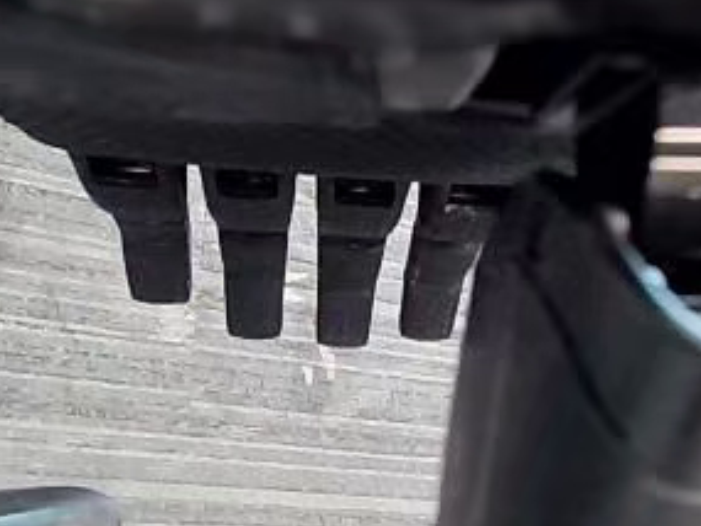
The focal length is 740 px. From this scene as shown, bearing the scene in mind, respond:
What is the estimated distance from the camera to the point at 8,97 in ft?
0.222

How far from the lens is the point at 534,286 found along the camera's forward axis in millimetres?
61

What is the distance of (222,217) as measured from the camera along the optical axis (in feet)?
0.452

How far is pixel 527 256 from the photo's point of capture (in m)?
0.063

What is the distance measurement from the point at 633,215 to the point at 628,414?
1.5 centimetres

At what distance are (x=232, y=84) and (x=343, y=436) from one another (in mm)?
615

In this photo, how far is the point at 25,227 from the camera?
613 millimetres

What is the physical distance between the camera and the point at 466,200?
111mm

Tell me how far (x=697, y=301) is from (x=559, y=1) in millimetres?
24

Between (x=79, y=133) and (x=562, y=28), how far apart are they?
0.061 metres

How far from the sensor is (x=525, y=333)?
0.062m

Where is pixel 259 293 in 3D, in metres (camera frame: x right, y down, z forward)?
(-0.021, 0.008, 0.175)

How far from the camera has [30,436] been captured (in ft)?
1.906

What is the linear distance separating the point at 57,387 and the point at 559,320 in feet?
1.966

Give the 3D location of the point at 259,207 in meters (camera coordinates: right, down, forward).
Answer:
(-0.016, -0.009, 0.132)

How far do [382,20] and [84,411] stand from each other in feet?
1.972

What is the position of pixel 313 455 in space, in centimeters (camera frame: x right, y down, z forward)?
(-3.3, 17.0, 63.9)

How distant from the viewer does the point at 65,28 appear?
0.172 ft
